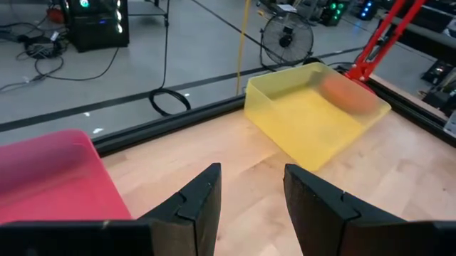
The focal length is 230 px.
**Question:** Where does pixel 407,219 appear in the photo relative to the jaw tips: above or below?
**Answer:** below

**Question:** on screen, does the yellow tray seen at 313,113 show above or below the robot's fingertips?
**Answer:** above

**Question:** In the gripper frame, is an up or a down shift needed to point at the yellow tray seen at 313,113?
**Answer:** down

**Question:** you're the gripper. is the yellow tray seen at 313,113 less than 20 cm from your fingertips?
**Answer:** no

